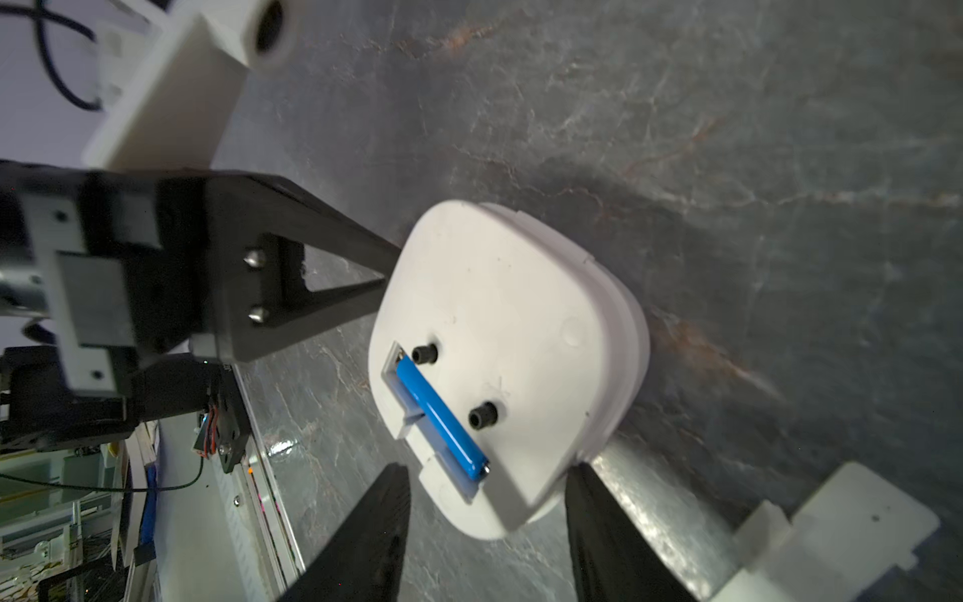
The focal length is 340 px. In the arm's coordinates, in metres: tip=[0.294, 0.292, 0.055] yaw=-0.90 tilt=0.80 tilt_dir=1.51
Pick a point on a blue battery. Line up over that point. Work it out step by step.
Blue battery: at (466, 452)
Going straight down, the gripper lands at: (499, 476)
Error right in the picture ≈ -0.012 m
Error up in the picture ≈ 0.004 m
Picture right, in the arm's axes = (cos(yaw), sin(yaw)) = (cos(-0.90), sin(-0.90)) = (0.622, -0.783)
Picture up, in the arm's axes = (-sin(yaw), cos(yaw)) = (0.783, 0.622)
Move = error right * picture right + error up * picture up = -0.012 * (0.622, -0.783) + 0.004 * (0.783, 0.622) = (-0.004, 0.012) m
Target = tip + move = (0.294, 0.292) + (-0.004, 0.012) = (0.290, 0.304) m
Length of the move = sqrt((-0.004)^2 + 0.012^2) = 0.013 m
Lined up before moving (within 0.02 m)? 0.013 < 0.02, so yes
